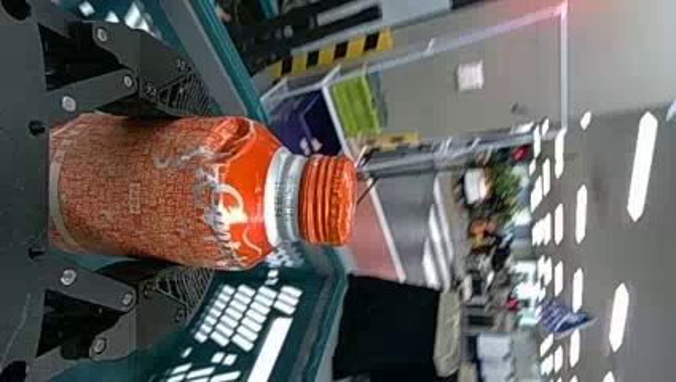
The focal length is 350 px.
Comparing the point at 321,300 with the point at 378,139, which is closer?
the point at 321,300

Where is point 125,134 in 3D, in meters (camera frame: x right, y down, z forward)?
(-0.088, -0.023, 0.142)

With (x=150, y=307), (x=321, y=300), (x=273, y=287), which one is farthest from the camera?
(x=273, y=287)

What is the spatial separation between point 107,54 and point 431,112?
2130 millimetres

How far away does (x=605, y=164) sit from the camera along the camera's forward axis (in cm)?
398.8

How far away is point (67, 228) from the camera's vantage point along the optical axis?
0.474 ft

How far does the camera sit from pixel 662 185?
10.160 feet

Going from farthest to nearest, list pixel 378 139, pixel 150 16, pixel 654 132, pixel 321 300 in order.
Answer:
pixel 654 132 → pixel 378 139 → pixel 321 300 → pixel 150 16

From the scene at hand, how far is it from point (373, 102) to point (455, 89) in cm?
50.0

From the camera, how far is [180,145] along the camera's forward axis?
0.432 ft

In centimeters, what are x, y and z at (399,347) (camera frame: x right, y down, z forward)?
(44.4, 115.0, 249.6)

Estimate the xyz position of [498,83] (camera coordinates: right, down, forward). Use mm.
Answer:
(874, -581, 1875)

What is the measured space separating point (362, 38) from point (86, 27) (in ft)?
6.722

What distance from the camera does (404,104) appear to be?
2122 mm

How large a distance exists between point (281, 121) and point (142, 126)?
1.723 metres

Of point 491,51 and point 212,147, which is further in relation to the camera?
point 491,51

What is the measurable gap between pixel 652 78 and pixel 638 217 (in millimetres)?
2513

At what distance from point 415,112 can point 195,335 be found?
1.888m

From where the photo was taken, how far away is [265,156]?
135 mm

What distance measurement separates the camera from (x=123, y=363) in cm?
45.0

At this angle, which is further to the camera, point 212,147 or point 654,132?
point 654,132

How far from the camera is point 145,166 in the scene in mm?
133

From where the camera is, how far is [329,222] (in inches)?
5.20
